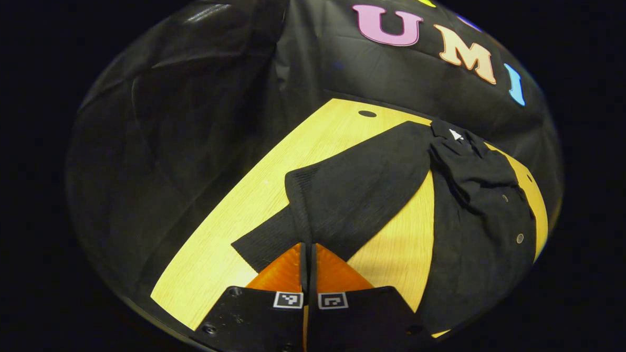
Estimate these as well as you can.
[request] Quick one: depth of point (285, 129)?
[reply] 78.8 cm
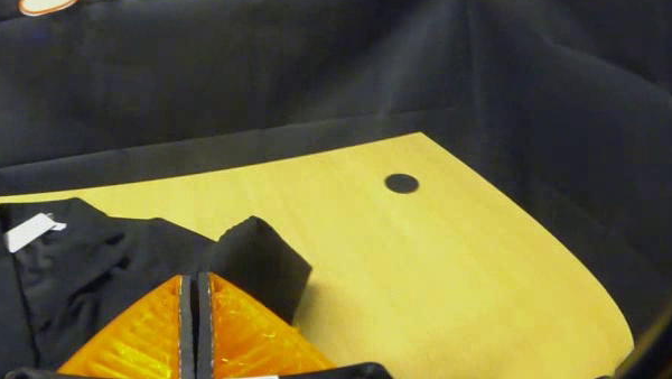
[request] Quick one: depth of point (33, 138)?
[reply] 55.9 cm
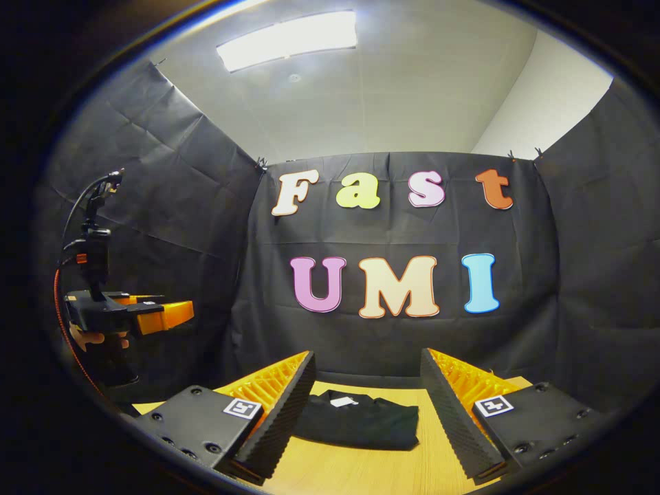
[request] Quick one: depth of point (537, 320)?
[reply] 66.7 cm
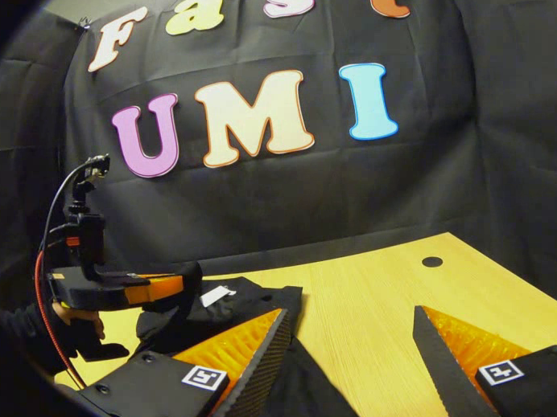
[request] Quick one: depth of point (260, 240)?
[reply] 91.0 cm
